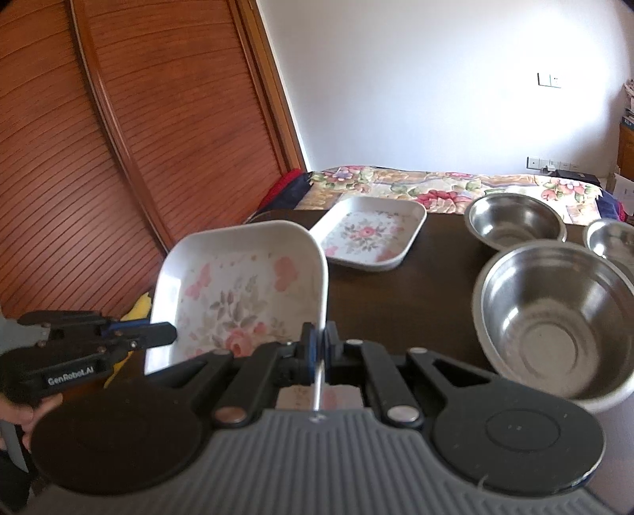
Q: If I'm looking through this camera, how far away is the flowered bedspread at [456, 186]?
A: It's roughly 1.122 m from the lens.
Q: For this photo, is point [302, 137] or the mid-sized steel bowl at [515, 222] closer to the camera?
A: Looks like the mid-sized steel bowl at [515, 222].
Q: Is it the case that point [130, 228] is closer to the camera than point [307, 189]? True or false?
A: True.
